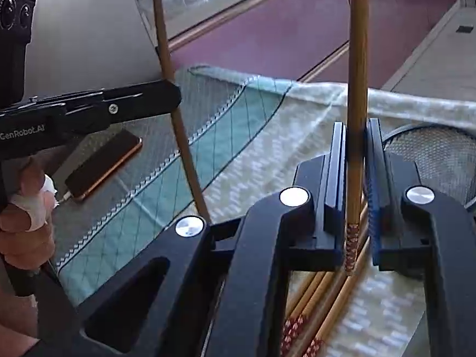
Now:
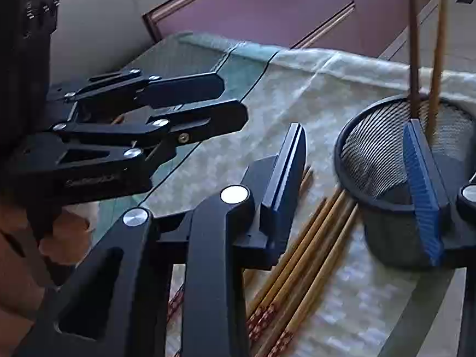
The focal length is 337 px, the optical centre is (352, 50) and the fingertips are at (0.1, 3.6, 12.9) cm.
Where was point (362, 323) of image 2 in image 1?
[385, 328]
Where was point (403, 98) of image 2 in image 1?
[414, 128]
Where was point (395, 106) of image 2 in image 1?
[407, 135]
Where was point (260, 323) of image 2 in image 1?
[291, 334]
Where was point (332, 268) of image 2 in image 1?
[356, 280]
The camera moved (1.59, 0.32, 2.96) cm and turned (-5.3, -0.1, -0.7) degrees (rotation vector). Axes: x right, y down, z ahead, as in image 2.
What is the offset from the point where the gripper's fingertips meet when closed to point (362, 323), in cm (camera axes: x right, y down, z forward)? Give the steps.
Match in image 1: (385, 328)
Lens distortion: too large to triangulate
Depth by eye ≈ 17.0 cm
Right of the camera ≈ 0.6 cm
Down from the camera ≈ 18.3 cm
From the fingertips = (right, down, depth) − fingertips = (0.6, 18.3, 17.0) − (0.1, 3.6, 12.9) = (0.5, 14.7, 4.1) cm
Between the fingers? no
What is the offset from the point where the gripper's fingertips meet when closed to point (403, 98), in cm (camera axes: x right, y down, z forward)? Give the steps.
Match in image 1: (414, 128)
Lens distortion: too large to triangulate
Depth by eye ≈ 21.7 cm
Right of the camera = (x − centre x) × depth / focal length = (403 − 352) × 21.7 / 337 = 3.3 cm
Down from the camera = (y − centre y) × depth / focal length = (98 − 50) × 21.7 / 337 = 3.1 cm
From the fingertips = (right, down, depth) − fingertips = (3.3, 3.1, 21.7) − (0.1, 3.6, 12.9) = (3.2, -0.5, 8.8) cm
Between the fingers? no
